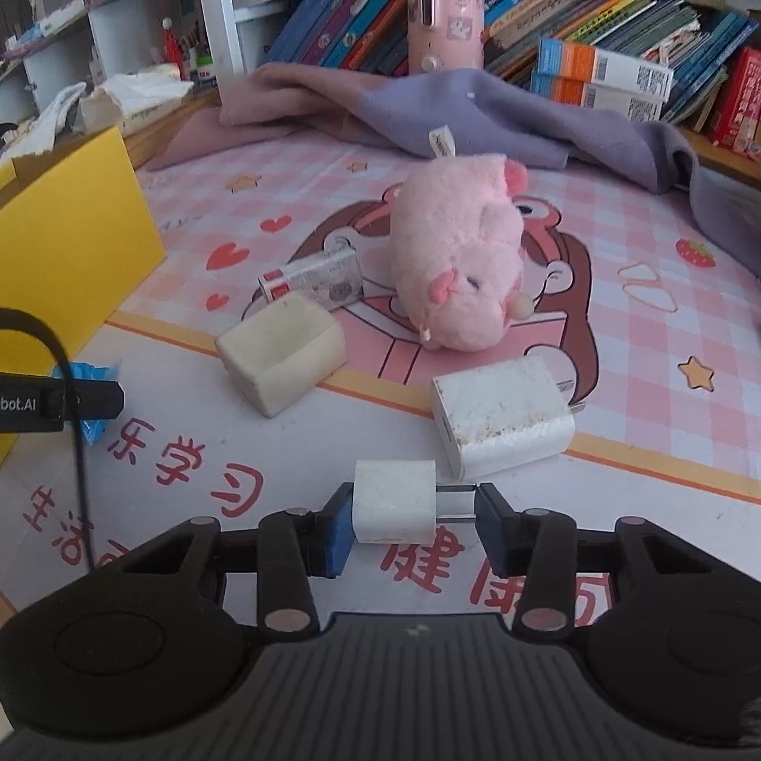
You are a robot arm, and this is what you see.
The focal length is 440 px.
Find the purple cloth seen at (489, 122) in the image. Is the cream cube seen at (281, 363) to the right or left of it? left
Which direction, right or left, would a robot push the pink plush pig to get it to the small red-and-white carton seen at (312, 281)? left
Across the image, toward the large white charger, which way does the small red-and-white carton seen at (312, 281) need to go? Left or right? right
